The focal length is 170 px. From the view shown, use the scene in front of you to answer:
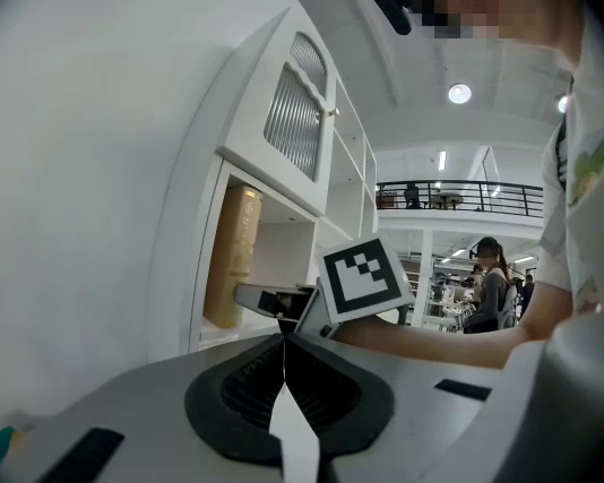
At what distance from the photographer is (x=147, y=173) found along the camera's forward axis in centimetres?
28.0

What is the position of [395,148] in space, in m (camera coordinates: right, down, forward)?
(2.127, -2.091, 3.428)

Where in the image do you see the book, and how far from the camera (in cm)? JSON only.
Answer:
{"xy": [233, 256], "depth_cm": 23.8}

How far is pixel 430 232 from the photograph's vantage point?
11.680 feet

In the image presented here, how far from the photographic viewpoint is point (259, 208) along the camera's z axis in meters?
0.277

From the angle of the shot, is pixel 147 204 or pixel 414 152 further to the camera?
pixel 414 152

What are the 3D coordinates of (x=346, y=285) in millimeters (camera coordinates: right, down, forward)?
(36, 35, 134)

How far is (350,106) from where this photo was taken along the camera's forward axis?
70.1 centimetres

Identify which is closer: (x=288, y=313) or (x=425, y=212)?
(x=288, y=313)

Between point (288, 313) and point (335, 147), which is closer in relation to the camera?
point (288, 313)

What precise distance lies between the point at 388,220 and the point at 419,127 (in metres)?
2.148

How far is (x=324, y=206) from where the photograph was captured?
428mm

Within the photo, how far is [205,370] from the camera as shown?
56 millimetres

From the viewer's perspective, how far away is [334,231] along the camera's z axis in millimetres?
563

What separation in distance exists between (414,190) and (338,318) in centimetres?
496.5

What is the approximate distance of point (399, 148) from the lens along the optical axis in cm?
337.7

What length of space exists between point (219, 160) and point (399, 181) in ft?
15.754

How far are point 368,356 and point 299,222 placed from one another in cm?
39.5
